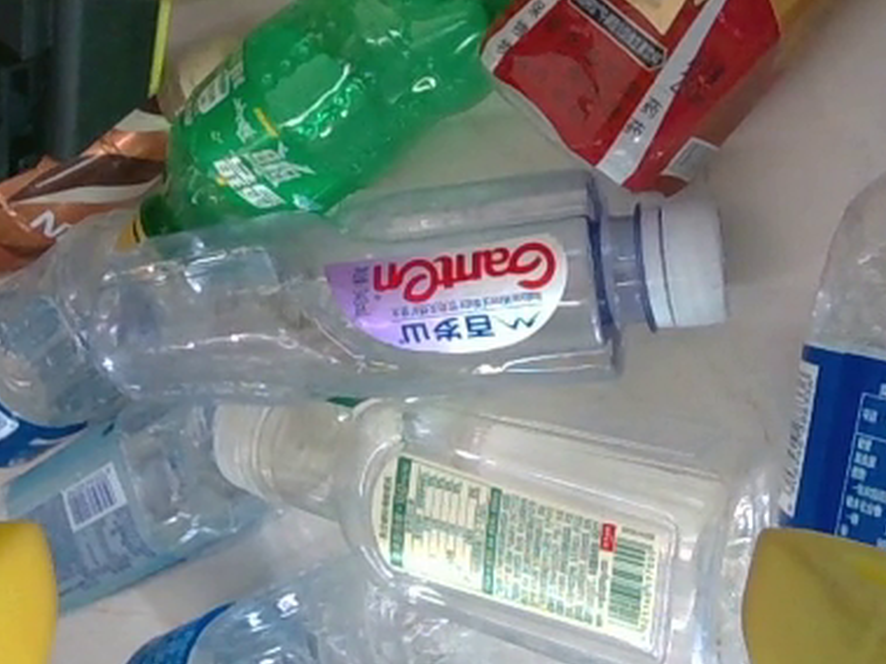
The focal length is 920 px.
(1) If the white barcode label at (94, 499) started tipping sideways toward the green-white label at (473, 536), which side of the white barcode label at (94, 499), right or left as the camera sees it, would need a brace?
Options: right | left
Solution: right
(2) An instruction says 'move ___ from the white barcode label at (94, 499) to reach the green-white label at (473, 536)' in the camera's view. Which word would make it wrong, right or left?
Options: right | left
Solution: left
